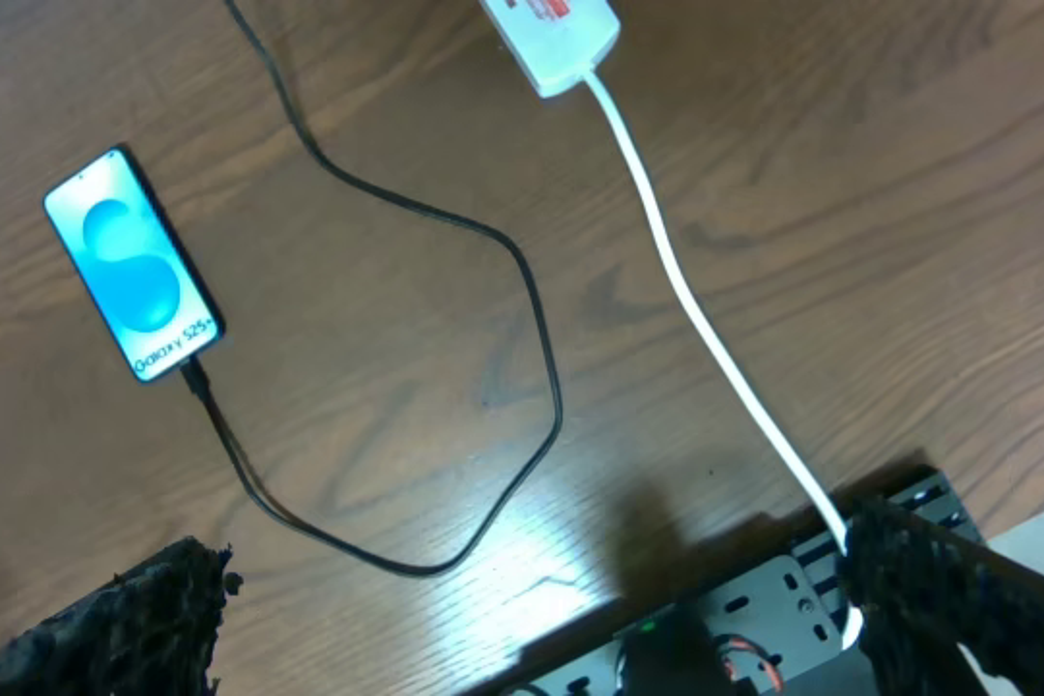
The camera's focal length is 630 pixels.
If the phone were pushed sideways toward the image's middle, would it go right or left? right
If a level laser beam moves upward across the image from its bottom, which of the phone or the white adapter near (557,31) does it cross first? the phone
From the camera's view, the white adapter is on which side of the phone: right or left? right
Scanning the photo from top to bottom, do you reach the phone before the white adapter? no
